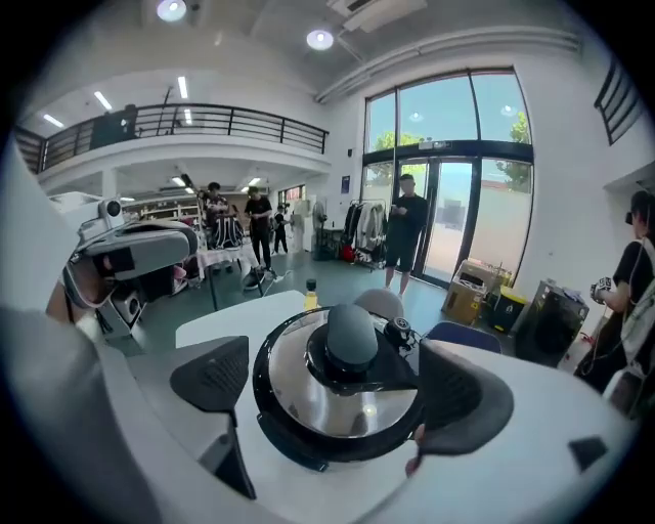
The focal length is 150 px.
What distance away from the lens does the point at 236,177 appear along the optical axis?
223.45 inches

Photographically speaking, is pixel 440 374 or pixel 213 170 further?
pixel 213 170

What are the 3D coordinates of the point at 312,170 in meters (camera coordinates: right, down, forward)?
(-0.625, -3.454, 5.054)

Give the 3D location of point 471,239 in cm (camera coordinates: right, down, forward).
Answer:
(292.0, -54.0, 252.7)

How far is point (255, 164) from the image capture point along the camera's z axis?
449.1cm

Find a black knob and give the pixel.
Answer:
[350, 337]

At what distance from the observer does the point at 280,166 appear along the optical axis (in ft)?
15.654

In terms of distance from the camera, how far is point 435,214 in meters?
3.082

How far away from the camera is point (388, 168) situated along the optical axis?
3.738 meters

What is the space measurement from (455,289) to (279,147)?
578.9 cm

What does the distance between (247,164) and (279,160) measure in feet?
4.044

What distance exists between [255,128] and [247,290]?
4.757 meters

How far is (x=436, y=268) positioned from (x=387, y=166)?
3038 mm

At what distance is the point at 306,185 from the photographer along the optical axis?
20.812ft

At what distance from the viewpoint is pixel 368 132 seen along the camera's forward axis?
386.5 cm

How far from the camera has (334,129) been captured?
4489 mm

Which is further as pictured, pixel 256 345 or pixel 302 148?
pixel 302 148

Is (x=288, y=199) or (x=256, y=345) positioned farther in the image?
(x=288, y=199)
